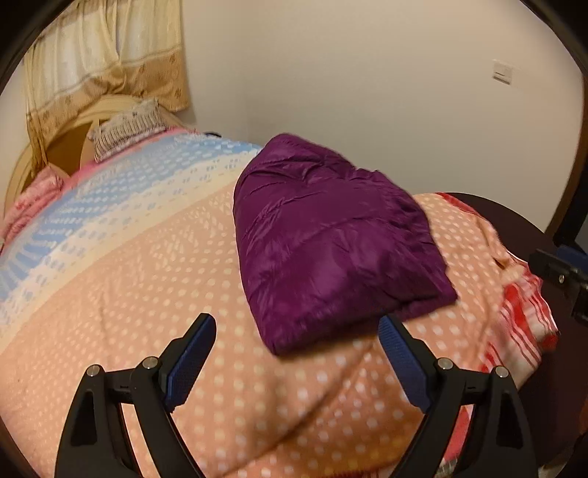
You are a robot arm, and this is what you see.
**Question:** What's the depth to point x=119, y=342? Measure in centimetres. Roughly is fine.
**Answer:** 19

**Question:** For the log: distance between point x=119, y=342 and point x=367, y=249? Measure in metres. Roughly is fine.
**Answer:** 0.29

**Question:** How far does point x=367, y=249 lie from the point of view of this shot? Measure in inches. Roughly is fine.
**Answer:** 7

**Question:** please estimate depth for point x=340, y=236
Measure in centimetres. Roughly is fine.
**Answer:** 19

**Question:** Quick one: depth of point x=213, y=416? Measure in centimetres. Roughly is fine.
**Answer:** 16

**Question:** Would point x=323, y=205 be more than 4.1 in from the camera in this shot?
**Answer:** yep

